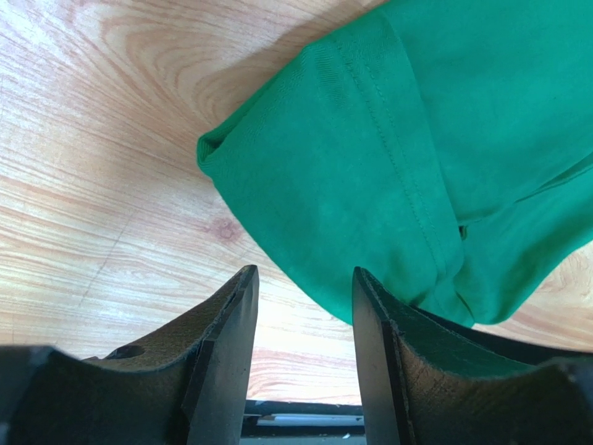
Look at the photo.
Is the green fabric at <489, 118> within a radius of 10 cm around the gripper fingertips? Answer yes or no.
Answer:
no
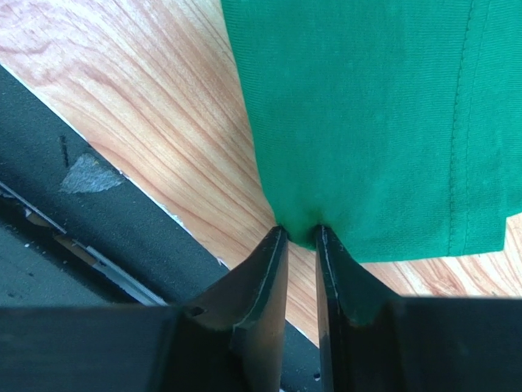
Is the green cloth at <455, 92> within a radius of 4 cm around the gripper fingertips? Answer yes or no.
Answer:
no
